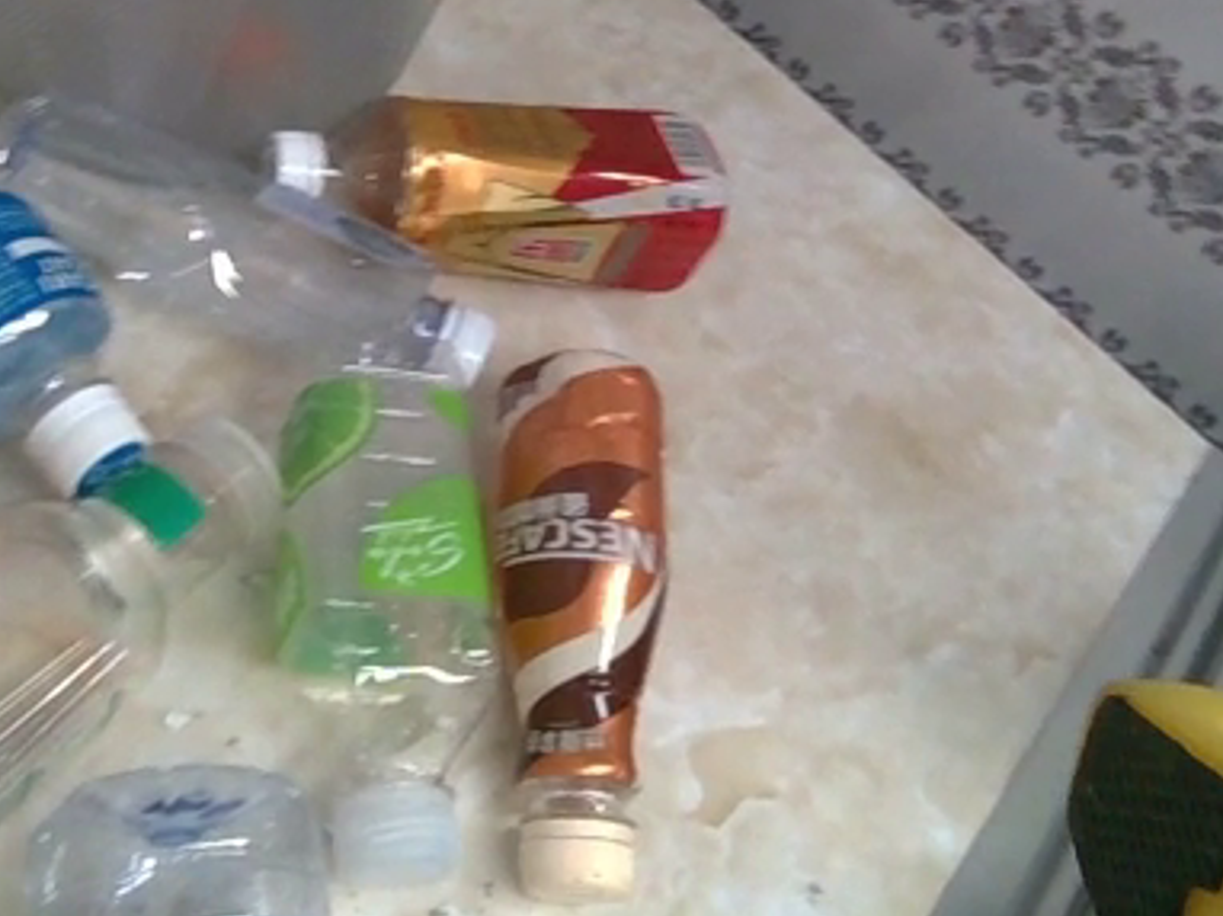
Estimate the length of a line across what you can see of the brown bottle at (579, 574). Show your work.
Actual size ≈ 16.2 cm
Edges: (579, 350), (579, 891)
Size in the image = 891 − 350 = 541 px
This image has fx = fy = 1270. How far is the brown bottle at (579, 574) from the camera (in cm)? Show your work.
Depth = focal length × actual size ÷ size in the image = 1270 × 16.2 ÷ 541 = 38.0 cm
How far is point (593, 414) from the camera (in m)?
0.405
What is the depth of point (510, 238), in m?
0.480
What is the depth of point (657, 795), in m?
0.394
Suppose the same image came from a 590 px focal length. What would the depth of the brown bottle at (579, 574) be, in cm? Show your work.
Depth = focal length × actual size ÷ size in the image = 590 × 16.2 ÷ 541 = 17.7 cm
